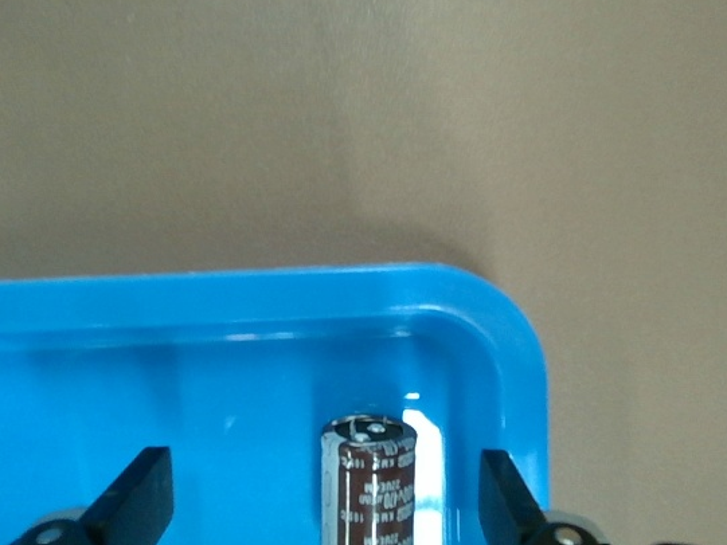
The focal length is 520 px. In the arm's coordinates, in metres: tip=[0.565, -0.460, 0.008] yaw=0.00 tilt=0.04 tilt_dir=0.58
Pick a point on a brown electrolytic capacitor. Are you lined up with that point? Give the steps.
Brown electrolytic capacitor: at (370, 505)
Going straight down, the gripper lands at: (326, 477)
Error right in the picture ~ 0.013 m
Error up in the picture ~ -0.002 m
Picture right, in the arm's axes = (cos(yaw), sin(yaw)) = (cos(0.00), sin(0.00)) = (1.000, 0.000)
Picture up, in the arm's axes = (-sin(yaw), cos(yaw)) = (0.000, 1.000)
Move = error right * picture right + error up * picture up = 0.013 * (1.000, 0.000) + (-0.002) * (0.000, 1.000) = (0.013, -0.002) m
New position = tip + move = (0.565, -0.460) + (0.013, -0.002) = (0.578, -0.462) m
Distance to move = sqrt(0.013**2 + (-0.002)**2) = 0.013 m
Lined up (within 0.02 m)? 0.013 < 0.02, so yes
